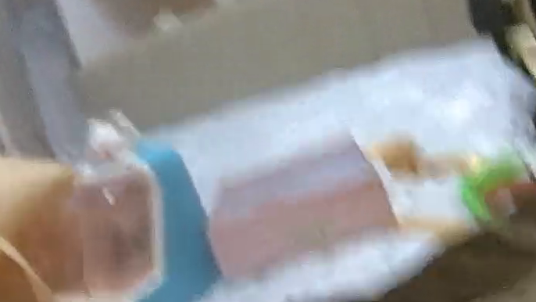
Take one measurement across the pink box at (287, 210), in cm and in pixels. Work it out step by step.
Actual size ≈ 18.9 cm
Opposite edges: (210, 237), (380, 179)
Apparent size = √((380 − 210)² + (237 − 179)²) = 180 px
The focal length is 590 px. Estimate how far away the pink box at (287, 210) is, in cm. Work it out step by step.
Depth = focal length × actual size / apparent size = 590 × 18.9 / 180 = 62.0 cm
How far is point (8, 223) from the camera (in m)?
0.560
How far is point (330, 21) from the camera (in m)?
1.621
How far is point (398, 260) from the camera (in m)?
0.552
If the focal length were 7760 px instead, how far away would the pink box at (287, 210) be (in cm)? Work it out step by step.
Depth = focal length × actual size / apparent size = 7760 × 18.9 / 180 = 814.8 cm
